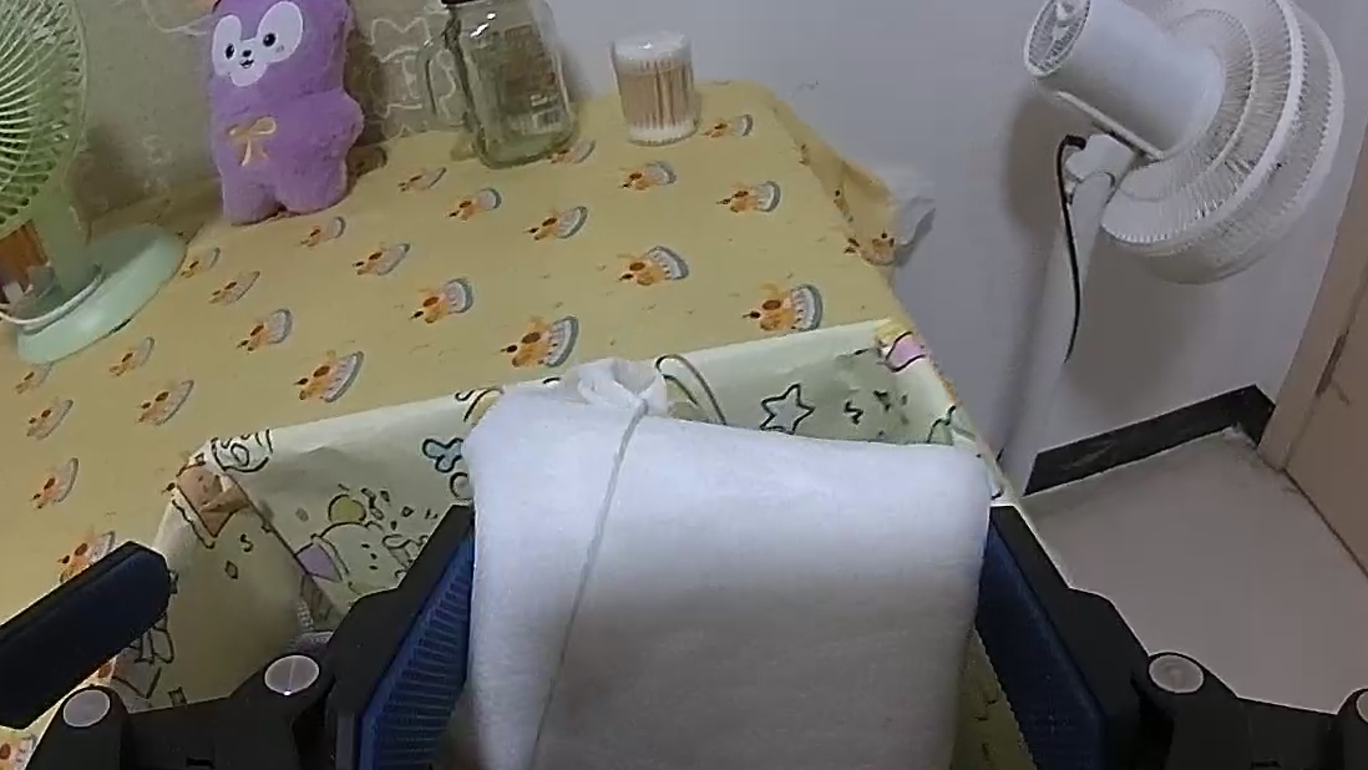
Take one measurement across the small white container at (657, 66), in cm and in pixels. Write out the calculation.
Physical span ≈ 8.1 cm
Opposite edges: (649, 34), (664, 143)
Apparent span = √((664 - 649)² + (143 - 34)²) = 110 px
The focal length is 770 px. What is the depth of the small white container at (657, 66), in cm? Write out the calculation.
Depth = focal length · physical span / apparent span = 770 · 8.1 / 110 = 56.7 cm
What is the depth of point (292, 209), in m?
0.523
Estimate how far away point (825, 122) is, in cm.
70.4
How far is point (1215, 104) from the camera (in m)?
0.522
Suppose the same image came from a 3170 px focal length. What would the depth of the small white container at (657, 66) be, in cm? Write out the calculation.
Depth = focal length · physical span / apparent span = 3170 · 8.1 / 110 = 233.4 cm
